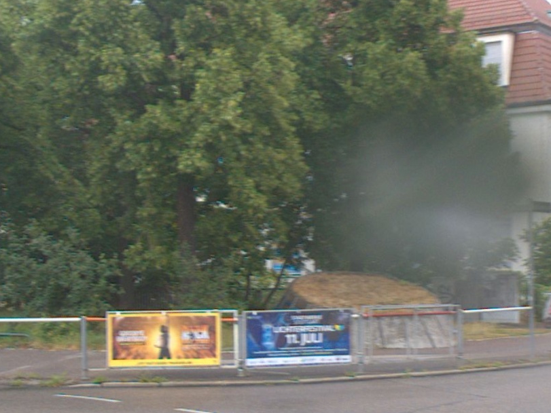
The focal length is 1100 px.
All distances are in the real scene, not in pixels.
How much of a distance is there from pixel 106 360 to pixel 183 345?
2.36 metres

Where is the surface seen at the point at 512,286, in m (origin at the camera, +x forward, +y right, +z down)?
(33.40, 7.31, 2.35)

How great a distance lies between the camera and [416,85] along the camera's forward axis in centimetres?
2873

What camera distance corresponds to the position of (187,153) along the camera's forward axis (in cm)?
2216

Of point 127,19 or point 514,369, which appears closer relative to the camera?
point 514,369

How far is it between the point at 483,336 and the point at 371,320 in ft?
12.2

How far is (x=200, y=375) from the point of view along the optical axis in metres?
17.8

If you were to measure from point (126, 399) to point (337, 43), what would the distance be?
18.3 metres

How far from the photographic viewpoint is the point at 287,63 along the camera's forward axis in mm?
25809

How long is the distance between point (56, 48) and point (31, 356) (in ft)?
21.7

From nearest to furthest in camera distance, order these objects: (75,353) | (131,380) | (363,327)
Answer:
(131,380) < (75,353) < (363,327)

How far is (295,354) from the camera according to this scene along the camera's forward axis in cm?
1839

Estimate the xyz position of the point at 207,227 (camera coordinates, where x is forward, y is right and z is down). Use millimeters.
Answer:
(24774, -1524, 453)

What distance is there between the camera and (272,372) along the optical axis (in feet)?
60.0

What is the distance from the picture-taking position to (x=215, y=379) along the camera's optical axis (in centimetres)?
1765

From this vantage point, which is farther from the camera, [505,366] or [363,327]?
[363,327]

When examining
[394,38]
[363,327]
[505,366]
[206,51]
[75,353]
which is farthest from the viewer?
[394,38]

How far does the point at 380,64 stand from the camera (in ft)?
96.5

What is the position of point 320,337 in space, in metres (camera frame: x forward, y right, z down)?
(18.51, 0.76, 2.12)

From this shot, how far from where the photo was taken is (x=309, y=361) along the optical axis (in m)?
18.4

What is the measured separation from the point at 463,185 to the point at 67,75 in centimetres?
1107

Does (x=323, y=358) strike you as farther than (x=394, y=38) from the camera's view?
No

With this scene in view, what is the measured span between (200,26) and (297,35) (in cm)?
375
